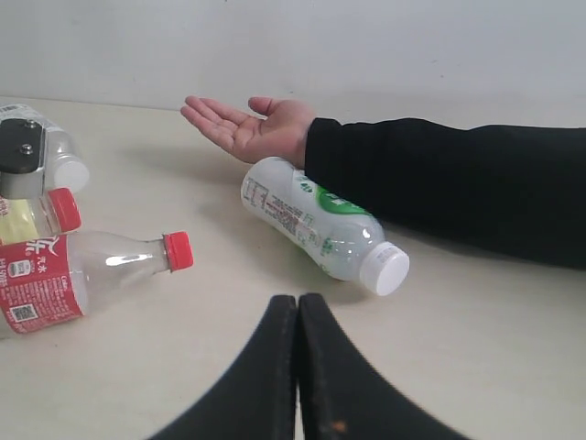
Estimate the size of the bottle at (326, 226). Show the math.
Real span ≈ 17.3 cm
Endpoints: (249, 169), (400, 282)
Apparent span = √((400 - 249)² + (282 - 169)²) = 189 px
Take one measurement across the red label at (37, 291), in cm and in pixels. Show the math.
Real span ≈ 6.3 cm
Endpoints: (28, 242), (44, 327)
Apparent span = √((44 - 28)² + (327 - 242)²) = 86 px
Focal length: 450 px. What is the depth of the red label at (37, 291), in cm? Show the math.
Depth = focal length × real span / apparent span = 450 × 6.3 / 86 = 33.0 cm
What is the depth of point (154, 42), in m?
0.668
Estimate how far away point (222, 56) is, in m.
0.665
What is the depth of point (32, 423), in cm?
29.0
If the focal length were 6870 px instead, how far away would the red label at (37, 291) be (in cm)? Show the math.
Depth = focal length × real span / apparent span = 6870 × 6.3 / 86 = 503.3 cm
